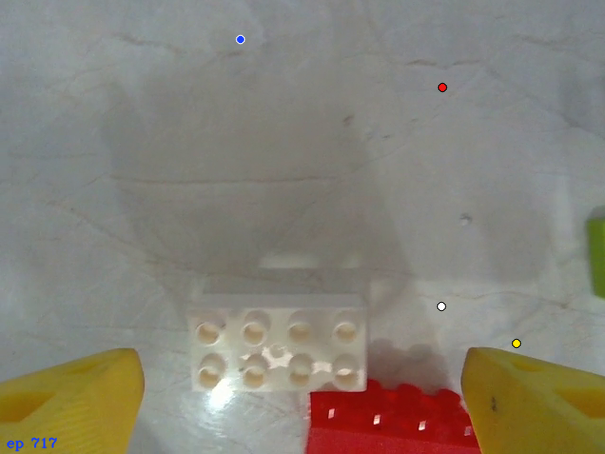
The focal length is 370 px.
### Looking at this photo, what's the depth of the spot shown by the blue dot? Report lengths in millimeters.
141 mm

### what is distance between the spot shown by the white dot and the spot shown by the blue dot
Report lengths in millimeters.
131 mm

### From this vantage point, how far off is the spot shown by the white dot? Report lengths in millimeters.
151 mm

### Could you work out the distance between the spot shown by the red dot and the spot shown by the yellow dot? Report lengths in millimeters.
107 mm

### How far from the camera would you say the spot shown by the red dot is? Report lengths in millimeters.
143 mm

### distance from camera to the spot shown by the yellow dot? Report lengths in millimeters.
153 mm

